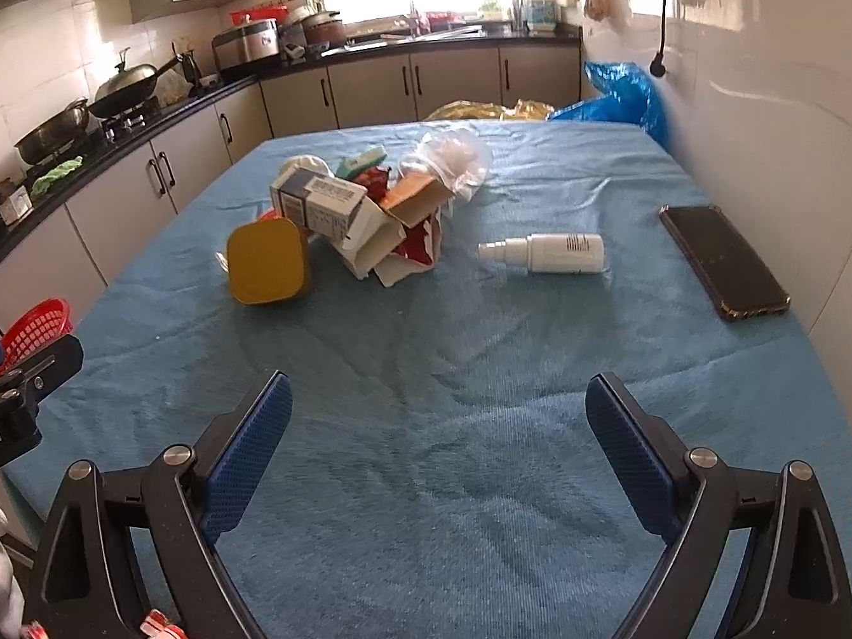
how far away is the dark phone from the camera in this shot
[meters]

0.279 m

Judging from the image, how far is the white spray bottle seen at x=547, y=253 from the dark phone seen at x=725, y=262, in meters?

0.173 m

How long do you think the white spray bottle is, in meters?

0.102 m

